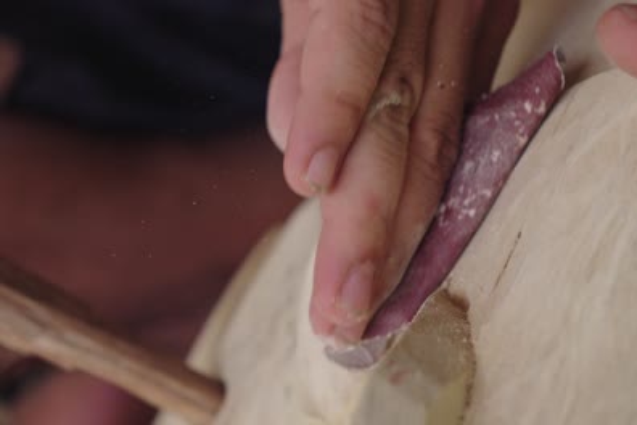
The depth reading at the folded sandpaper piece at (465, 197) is 31.1 cm.
